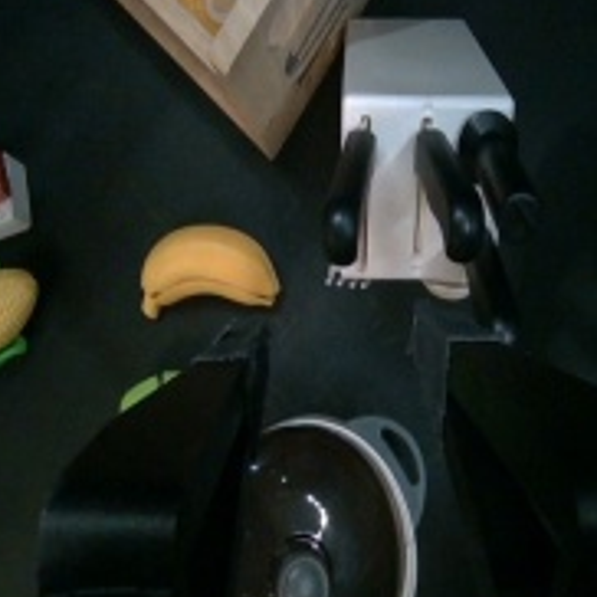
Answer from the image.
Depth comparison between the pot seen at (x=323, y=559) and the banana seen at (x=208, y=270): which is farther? The banana, by depth.
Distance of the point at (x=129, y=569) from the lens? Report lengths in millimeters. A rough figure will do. Roughly 73 millimeters.
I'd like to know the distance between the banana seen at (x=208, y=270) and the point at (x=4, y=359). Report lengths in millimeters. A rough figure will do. approx 146 millimeters
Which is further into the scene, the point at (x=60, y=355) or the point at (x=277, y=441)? The point at (x=60, y=355), by depth.
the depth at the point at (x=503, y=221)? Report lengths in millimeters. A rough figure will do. Around 160 millimeters.
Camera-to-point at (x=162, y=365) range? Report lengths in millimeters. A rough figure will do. 347 millimeters, roughly.
